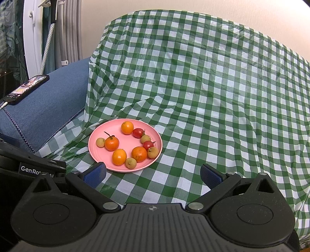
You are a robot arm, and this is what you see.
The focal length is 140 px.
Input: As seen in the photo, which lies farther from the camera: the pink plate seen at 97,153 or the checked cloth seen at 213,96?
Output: the checked cloth
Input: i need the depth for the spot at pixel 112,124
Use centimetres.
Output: 43.5 cm
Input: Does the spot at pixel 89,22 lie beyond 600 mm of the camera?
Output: yes
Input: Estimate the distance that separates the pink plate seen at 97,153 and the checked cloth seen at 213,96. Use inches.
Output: 19.6 in
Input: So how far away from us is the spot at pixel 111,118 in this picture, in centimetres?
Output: 46.3 cm
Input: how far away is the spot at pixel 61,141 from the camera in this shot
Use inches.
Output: 13.2 in
